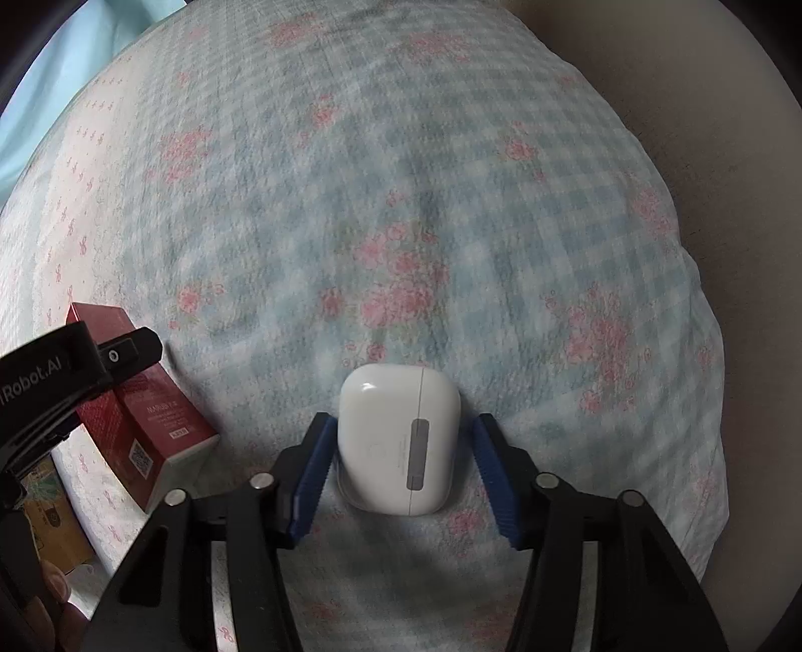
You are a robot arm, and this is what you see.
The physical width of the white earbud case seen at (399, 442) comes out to 4 centimetres.
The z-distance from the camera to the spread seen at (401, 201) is 12 centimetres.
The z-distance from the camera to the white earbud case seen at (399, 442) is 10 centimetres.
